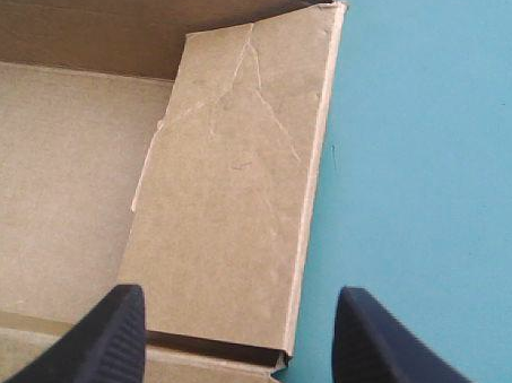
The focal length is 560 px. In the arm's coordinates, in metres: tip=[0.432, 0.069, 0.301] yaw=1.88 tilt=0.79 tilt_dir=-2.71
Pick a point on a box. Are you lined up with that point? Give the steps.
Box: pixel (87, 131)
Where the gripper would land if lowered straight down: (267, 371)
Offset right in the image ≈ -0.123 m
Offset up in the image ≈ 0.159 m
Image right, in the arm's axes = (cos(yaw), sin(yaw)) = (cos(1.88), sin(1.88)) = (-0.304, 0.953)
Image up, in the arm's axes = (-sin(yaw), cos(yaw)) = (-0.953, -0.304)
Move = offset right · image right + offset up · image up = -0.123 · (-0.304, 0.953) + 0.159 · (-0.953, -0.304) = (-0.114, -0.166) m
New position = tip + move = (0.432, 0.069) + (-0.114, -0.166) = (0.318, -0.097) m
Distance to move = √((-0.114)² + (-0.166)²) = 0.201 m
Lined up (within 0.02 m)? 0.201 ≥ 0.02, so no
